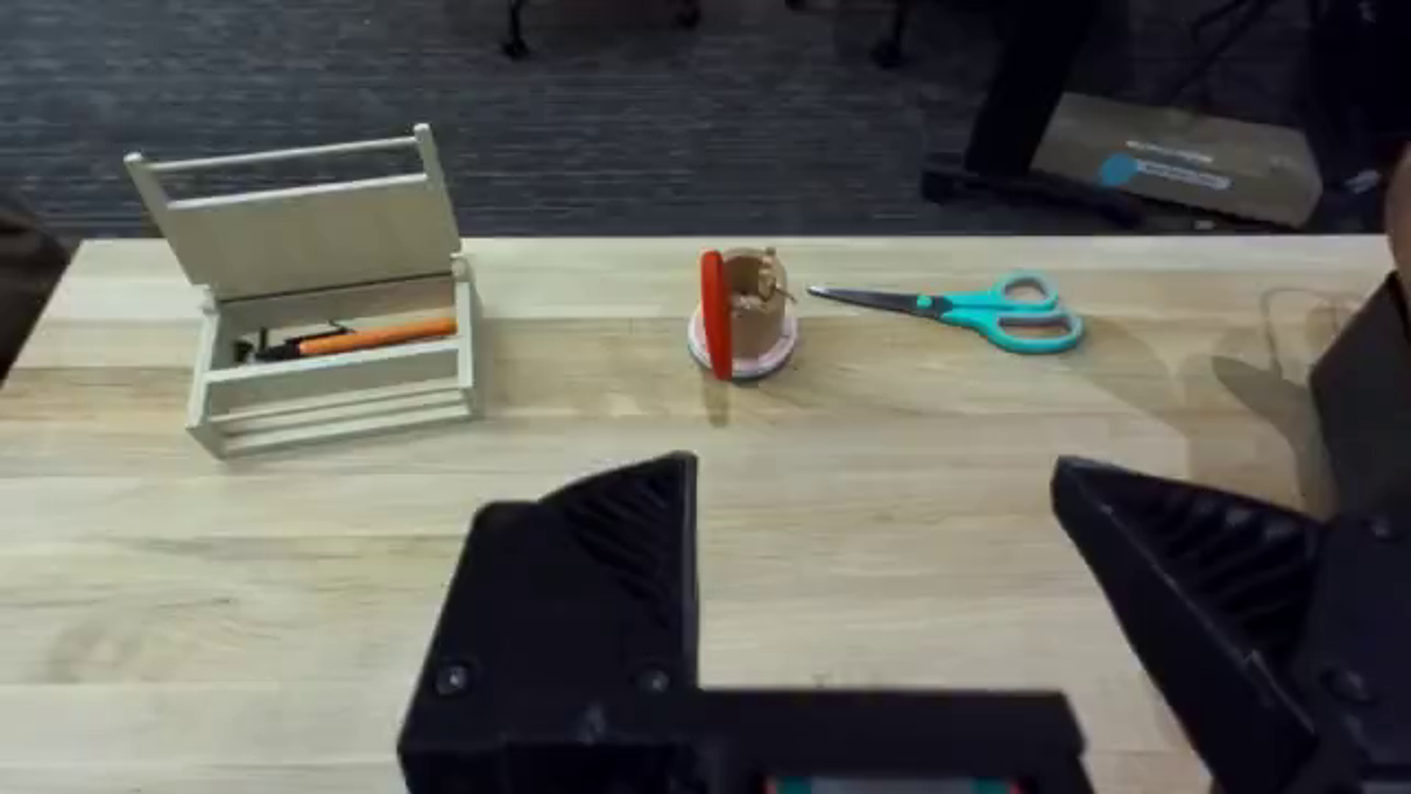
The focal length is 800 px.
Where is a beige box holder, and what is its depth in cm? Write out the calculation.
Pixel: (305, 254)
Endpoints: (201, 301), (466, 260)
Size in pixels = √((466 - 201)² + (301 - 260)²) = 268 px
True size ≈ 18.9 cm
Distance = focal length × true size / size in pixels = 800 × 18.9 / 268 = 56.4 cm
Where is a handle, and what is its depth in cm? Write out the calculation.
Pixel: (713, 263)
Endpoints: (711, 252), (720, 378)
Size in pixels = √((720 - 711)² + (378 - 252)²) = 126 px
True size ≈ 7.8 cm
Distance = focal length × true size / size in pixels = 800 × 7.8 / 126 = 49.5 cm
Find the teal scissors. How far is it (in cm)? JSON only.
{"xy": [993, 312], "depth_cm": 61.8}
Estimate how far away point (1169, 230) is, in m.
1.916
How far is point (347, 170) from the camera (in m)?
2.021
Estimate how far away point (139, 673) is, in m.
0.475
